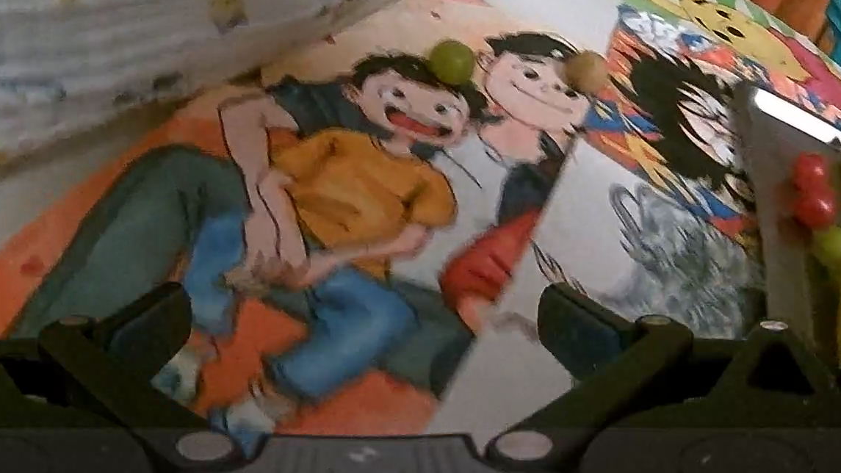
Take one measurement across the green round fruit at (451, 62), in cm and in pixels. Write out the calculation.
True size ≈ 2.6 cm
Edge pixels: (429, 55), (473, 69)
Apparent size = √((473 - 429)² + (69 - 55)²) = 46 px
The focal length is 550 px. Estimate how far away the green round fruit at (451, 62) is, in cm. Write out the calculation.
Distance = focal length × true size / apparent size = 550 × 2.6 / 46 = 31.1 cm
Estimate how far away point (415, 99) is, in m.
0.287
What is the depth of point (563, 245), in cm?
22.0
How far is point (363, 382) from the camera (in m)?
0.163
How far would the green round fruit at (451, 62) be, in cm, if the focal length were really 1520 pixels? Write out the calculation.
Distance = focal length × true size / apparent size = 1520 × 2.6 / 46 = 85.9 cm
